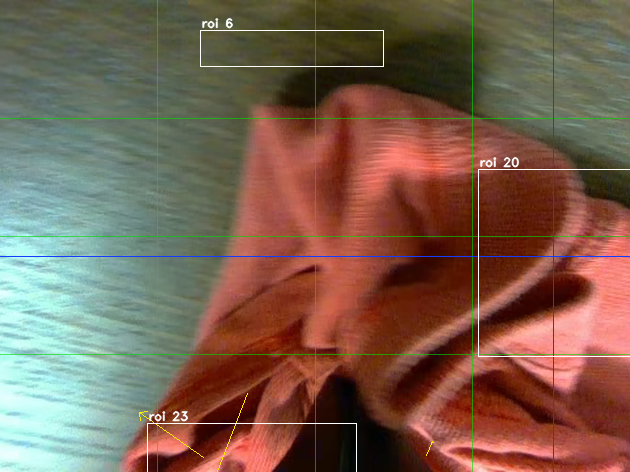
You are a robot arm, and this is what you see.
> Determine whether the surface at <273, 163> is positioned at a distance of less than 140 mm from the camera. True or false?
True
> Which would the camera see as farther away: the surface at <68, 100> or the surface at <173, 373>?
The surface at <173, 373>
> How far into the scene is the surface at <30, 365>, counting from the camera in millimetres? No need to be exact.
109 mm
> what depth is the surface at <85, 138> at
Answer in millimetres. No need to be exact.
84 mm
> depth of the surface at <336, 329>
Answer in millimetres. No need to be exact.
89 mm
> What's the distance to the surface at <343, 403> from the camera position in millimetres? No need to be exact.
74 mm
